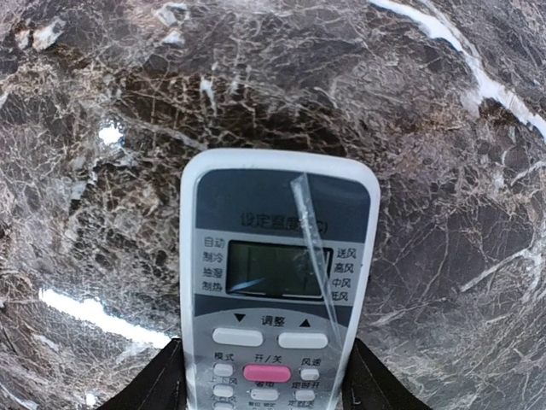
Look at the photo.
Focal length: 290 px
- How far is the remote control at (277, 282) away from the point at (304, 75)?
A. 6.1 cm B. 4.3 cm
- A. 6.1 cm
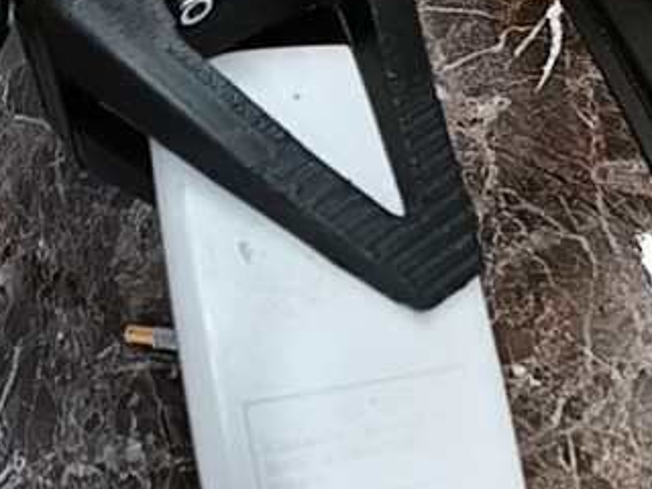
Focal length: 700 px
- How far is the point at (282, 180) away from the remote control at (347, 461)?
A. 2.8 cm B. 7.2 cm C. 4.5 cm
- C. 4.5 cm
